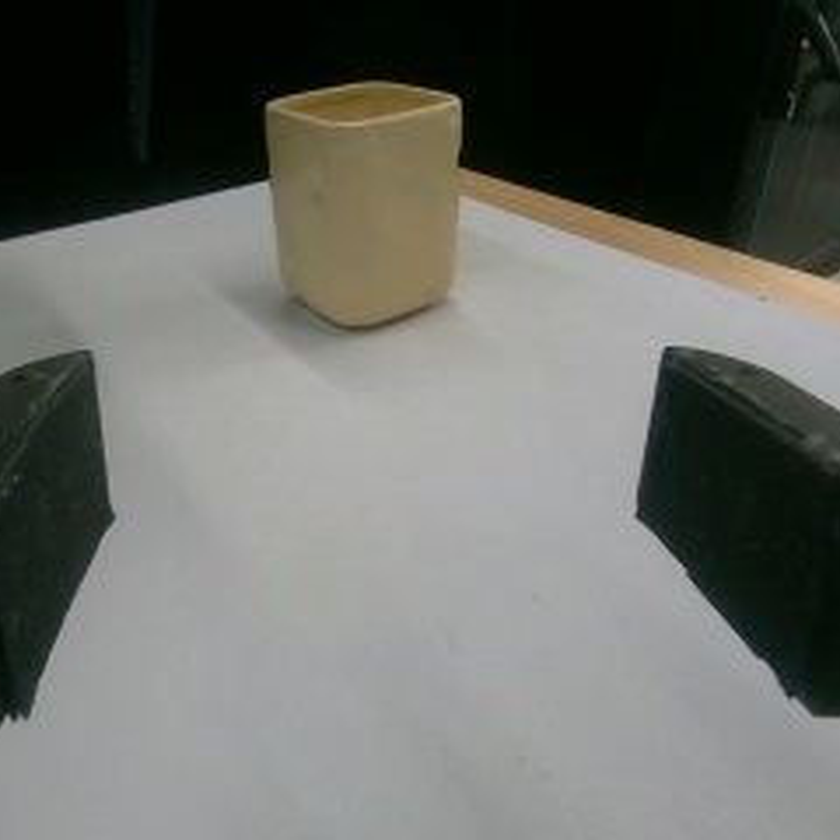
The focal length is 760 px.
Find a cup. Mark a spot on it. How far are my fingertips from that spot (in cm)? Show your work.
Where the fingertips would meet: pixel (381, 464), depth ≈ 11.2 cm
Cup: pixel (362, 138), depth ≈ 35.5 cm
Ahead = object depth − fingertip depth = 35.5 − 11.2 = 24.3 cm
Right of the fingertips ≈ 1.0 cm
Down from the fingertips ≈ -13.8 cm
Straight-line distance = √(ahead² + right² + down²) = √(24.3² + 1.0² + (-13.8)²) = 28.0 cm
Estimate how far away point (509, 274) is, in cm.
47.2
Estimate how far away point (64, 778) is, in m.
0.207
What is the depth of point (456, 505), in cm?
29.2
